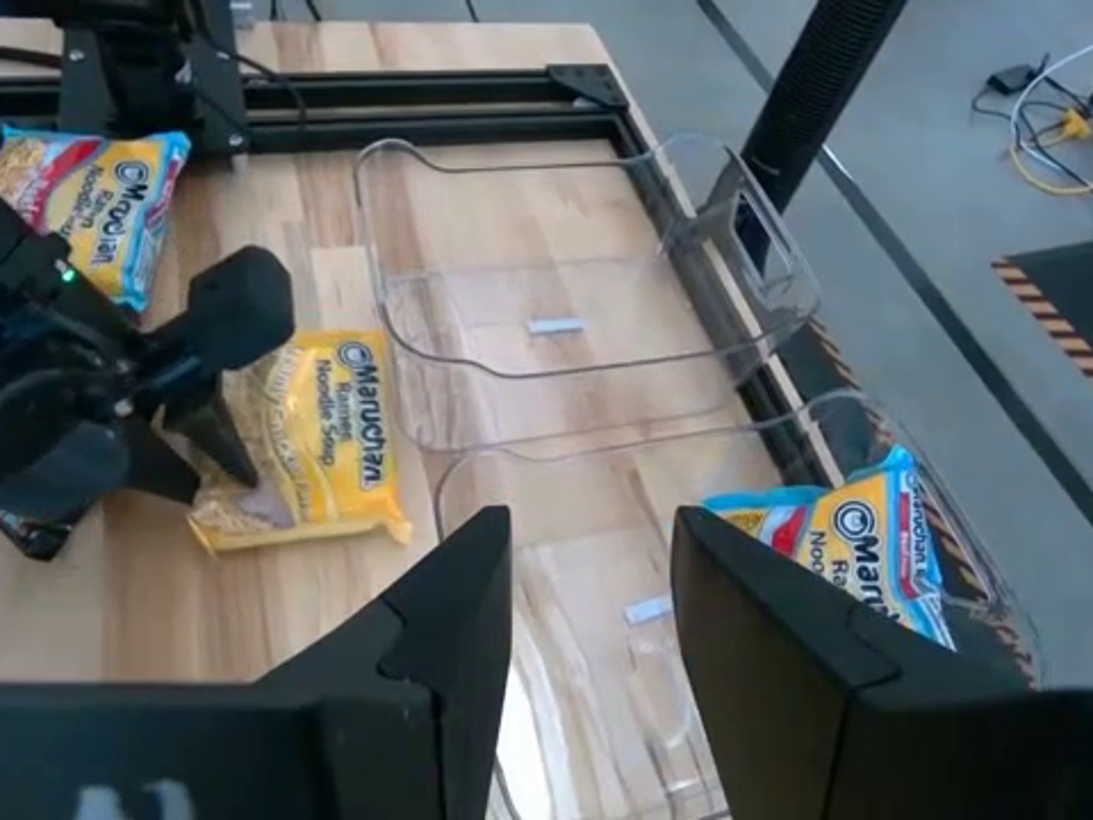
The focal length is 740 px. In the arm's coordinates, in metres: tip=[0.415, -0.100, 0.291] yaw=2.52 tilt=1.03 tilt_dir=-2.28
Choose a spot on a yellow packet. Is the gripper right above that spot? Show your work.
Yellow packet: pixel (306, 397)
Where the gripper would land: below the picture
Offset right in the picture ≈ -0.109 m
Offset up in the picture ≈ 0.212 m
Picture right, in the arm's axes = (cos(yaw), sin(yaw)) = (cos(2.52), sin(2.52)) = (-0.813, 0.582)
Picture up, in the arm's axes = (-sin(yaw), cos(yaw)) = (-0.582, -0.813)
Move = offset right · picture right + offset up · picture up = -0.109 · (-0.813, 0.582) + 0.212 · (-0.582, -0.813) = (-0.035, -0.236) m
Goal = tip + move = (0.415, -0.100) + (-0.035, -0.236) = (0.380, -0.336) m
Distance to move = √((-0.035)² + (-0.236)²) = 0.239 m
Lined up (within 0.02 m)? 0.239 ≥ 0.02, so no
